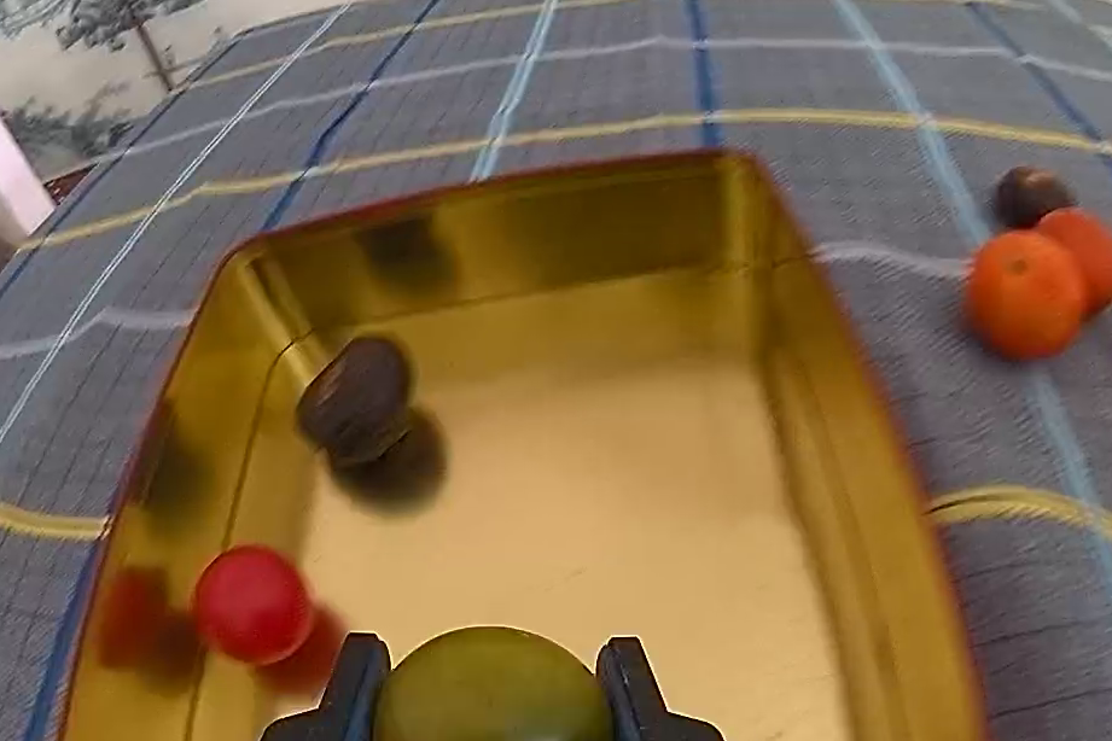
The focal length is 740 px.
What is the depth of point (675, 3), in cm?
42.3
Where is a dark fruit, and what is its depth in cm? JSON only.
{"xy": [1031, 192], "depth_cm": 21.1}
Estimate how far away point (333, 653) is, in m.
0.19
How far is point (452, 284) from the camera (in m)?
0.25
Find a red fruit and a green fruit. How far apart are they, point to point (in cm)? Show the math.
Red fruit: pixel (254, 606), depth ≈ 17.1 cm
Green fruit: pixel (488, 715), depth ≈ 9.4 cm
Difference in the image plane ≈ 5.7 cm
Depth difference = 17.1 - 9.4 = 7.7 cm
Straight-line distance = sqrt(difference in the image plane^2 + depth difference^2) = sqrt(5.7^2 + 7.7^2) = 9.6 cm
